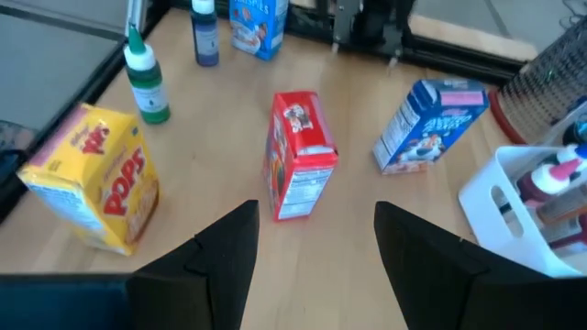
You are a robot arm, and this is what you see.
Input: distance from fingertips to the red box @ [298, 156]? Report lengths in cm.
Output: About 12.1 cm
